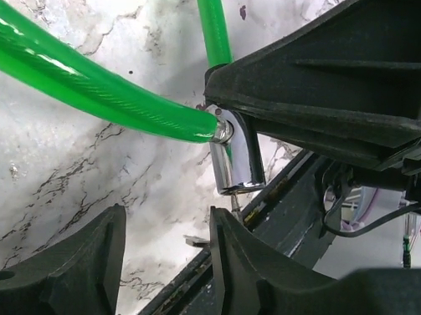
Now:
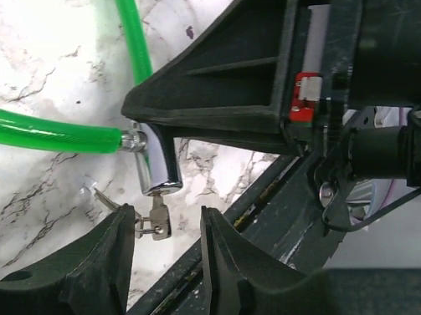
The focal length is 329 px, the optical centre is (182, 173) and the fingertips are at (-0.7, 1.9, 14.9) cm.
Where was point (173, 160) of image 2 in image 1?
[256, 158]
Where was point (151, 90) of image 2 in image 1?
[246, 74]
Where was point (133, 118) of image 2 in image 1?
[217, 103]
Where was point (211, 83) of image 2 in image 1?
[320, 78]
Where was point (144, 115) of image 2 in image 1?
[234, 102]
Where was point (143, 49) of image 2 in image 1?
[220, 23]
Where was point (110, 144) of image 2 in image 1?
[198, 132]
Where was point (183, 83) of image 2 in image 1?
[286, 72]
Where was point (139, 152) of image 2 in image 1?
[222, 144]
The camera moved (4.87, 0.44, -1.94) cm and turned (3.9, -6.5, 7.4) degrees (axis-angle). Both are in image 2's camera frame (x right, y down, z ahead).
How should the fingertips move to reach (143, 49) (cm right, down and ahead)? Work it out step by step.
Match in image 1: (220, 23)
Lens distortion: small
Corrected for the turn = (220, 23) rotated by (-3.9, 6.5, -7.4) degrees = (239, 41)
Shift in x = 239 − 143 = 96 px
Pixels from centre = 239 − 182 = 57 px
Depth = (focal length × move right − pixels from centre × move ahead) / shift = (329 × 4.87 − 57 × (-1.94)) / 96 = (1602.23 − (-110.58)) / 96 = 1712.81 / 96 = 17.8 cm
Right of the camera = (x − centre x) × depth / focal length = (143 − 182) × 17.8 / 329 = -2.1 cm
Down from the camera = (y − centre y) × depth / focal length = (49 − 173) × 17.8 / 329 = -6.7 cm
From the fingertips = (right, down, depth) − fingertips = (-2.1, -6.7, 17.8) − (-0.7, 1.9, 14.9) = (-1.4, -8.6, 2.9) cm
Between the fingers? no
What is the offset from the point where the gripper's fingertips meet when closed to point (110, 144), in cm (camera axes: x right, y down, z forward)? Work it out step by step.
Match in image 1: (198, 132)
Lens distortion: small
Corrected for the turn = (198, 132) rotated by (-3.9, 6.5, -7.4) degrees = (231, 150)
Shift in x = 231 − 110 = 121 px
Pixels from centre = 231 − 182 = 49 px
Depth = (focal length × move right − pixels from centre × move ahead) / shift = (329 × 4.87 − 49 × (-1.94)) / 121 = (1602.23 − (-95.06)) / 121 = 1697.29 / 121 = 14.0 cm
Right of the camera = (x − centre x) × depth / focal length = (110 − 182) × 14.0 / 329 = -3.1 cm
Down from the camera = (y − centre y) × depth / focal length = (144 − 173) × 14.0 / 329 = -1.2 cm
From the fingertips = (right, down, depth) − fingertips = (-3.1, -1.2, 14.0) − (-0.7, 1.9, 14.9) = (-2.4, -3.1, -0.9) cm
Between the fingers? no
